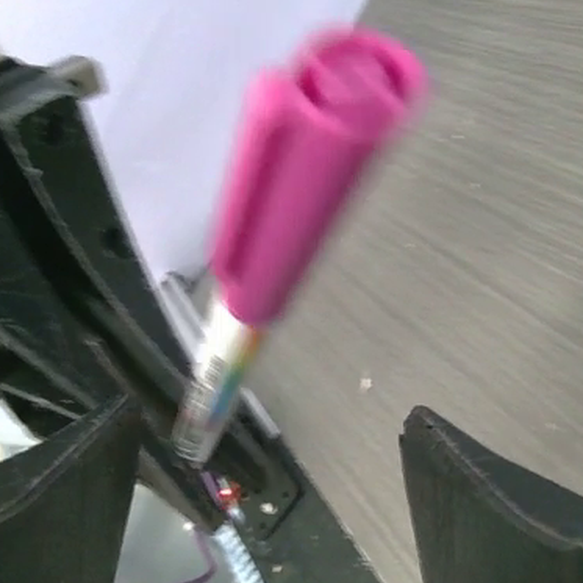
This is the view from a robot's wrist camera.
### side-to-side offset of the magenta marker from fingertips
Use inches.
right: 0.3

